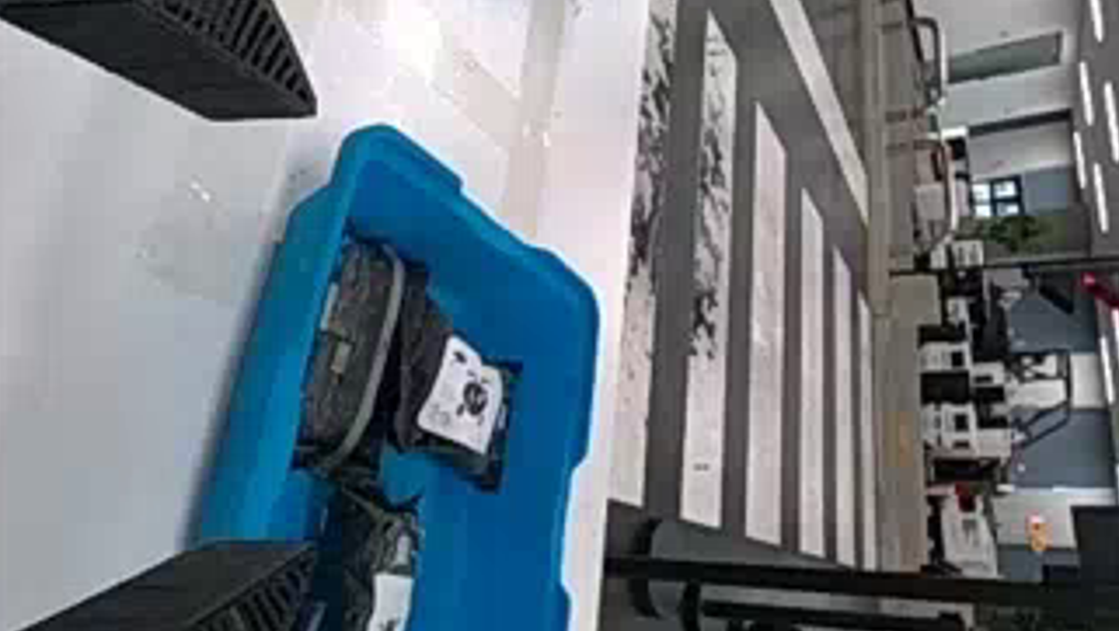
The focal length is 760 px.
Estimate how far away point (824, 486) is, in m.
4.720
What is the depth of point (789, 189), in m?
4.504
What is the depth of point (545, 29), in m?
0.657
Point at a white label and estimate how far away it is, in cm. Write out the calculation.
Location: (461, 406)
Edge pixels: (451, 437), (481, 363)
Size in the image = √((481 − 451)² + (437 − 363)²) = 80 px
Physical size ≈ 4.8 cm
Distance from the camera = focal length × physical size ÷ size in the image = 760 × 4.8 ÷ 80 = 45.6 cm
